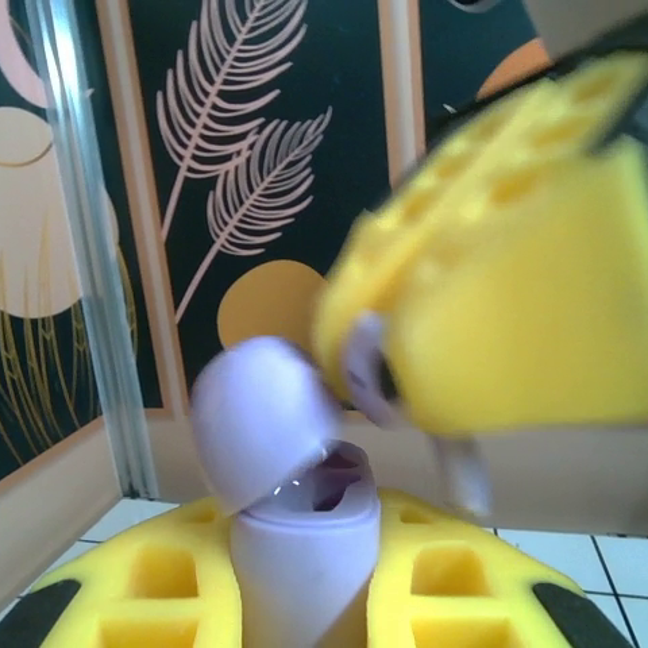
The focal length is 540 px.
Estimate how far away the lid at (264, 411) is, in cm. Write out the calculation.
True size ≈ 1.9 cm
Opposite edges: (198, 453), (319, 378)
Size in the image = √((319 − 198)² + (453 − 378)²) = 142 px
Distance = focal length × true size ÷ size in the image = 540 × 1.9 ÷ 142 = 7.2 cm
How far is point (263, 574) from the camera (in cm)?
6.6
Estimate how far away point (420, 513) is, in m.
0.080
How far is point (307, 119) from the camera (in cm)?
63.3
